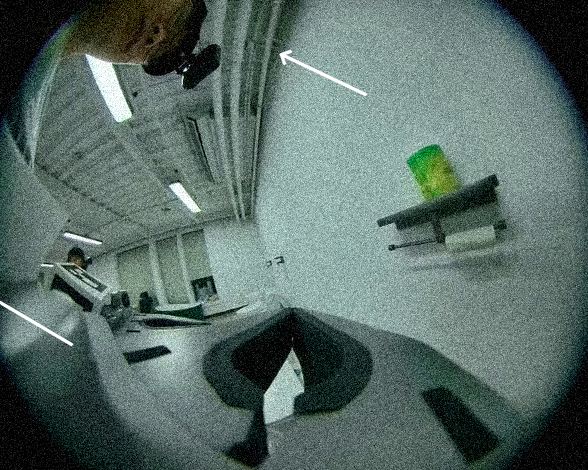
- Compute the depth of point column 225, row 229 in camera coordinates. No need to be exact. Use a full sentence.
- From the viewpoint of this photo, point column 225, row 229 is 12 feet away.
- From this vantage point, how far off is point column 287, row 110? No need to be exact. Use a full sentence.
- The range from the camera to point column 287, row 110 is 3 feet.
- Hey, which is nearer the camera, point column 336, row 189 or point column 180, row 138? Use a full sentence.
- In this photo, of point column 336, row 189 and point column 180, row 138, the one closer to the camera is point column 336, row 189.
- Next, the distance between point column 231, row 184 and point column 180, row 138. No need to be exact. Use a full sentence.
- A string stretched from point column 231, row 184 to point column 180, row 138 would measure 4 feet.
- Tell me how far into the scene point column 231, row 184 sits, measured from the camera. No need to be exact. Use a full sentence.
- From where the picture was taken, point column 231, row 184 is about 7 feet away.
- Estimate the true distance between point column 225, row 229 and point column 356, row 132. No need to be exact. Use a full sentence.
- From point column 225, row 229 to point column 356, row 132 it is 13 feet.
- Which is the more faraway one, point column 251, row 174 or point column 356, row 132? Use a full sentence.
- Comparing point column 356, row 132 and point column 251, row 174, the more distant object is point column 251, row 174.
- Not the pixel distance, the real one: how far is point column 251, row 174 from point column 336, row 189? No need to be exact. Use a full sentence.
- The direct distance between point column 251, row 174 and point column 336, row 189 works out to 7 feet.
